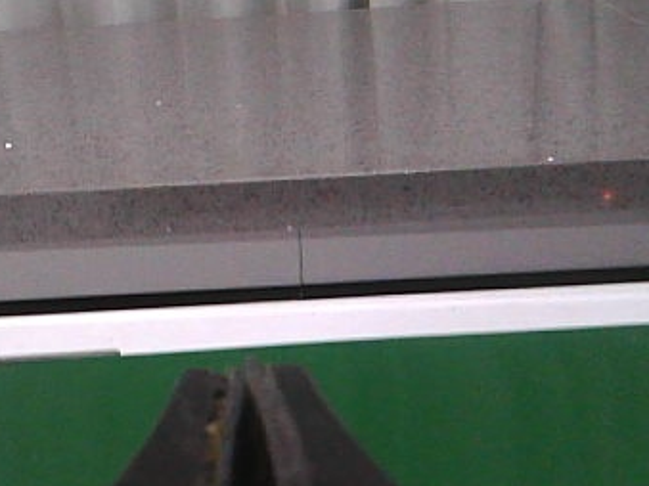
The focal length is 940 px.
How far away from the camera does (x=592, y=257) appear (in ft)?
2.226

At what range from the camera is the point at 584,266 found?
0.683 metres

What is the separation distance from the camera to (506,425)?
0.416 m

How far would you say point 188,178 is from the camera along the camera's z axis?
640mm

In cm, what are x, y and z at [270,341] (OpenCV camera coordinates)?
(-3.6, 6.5, 62.2)

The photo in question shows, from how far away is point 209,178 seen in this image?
63.8 centimetres

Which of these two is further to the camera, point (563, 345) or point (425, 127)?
point (425, 127)

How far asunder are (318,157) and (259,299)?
112 mm

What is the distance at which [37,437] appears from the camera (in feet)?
1.374

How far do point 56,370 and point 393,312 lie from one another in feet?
0.850

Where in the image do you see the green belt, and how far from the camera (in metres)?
(542, 431), 0.412 metres

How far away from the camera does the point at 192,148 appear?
0.702 m

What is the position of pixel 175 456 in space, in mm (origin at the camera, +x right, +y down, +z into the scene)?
(-15, 21, 94)

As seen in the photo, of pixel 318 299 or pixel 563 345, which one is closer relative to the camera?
pixel 563 345

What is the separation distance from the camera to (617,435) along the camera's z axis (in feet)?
1.336

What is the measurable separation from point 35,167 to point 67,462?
0.329 metres

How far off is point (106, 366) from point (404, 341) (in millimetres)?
152
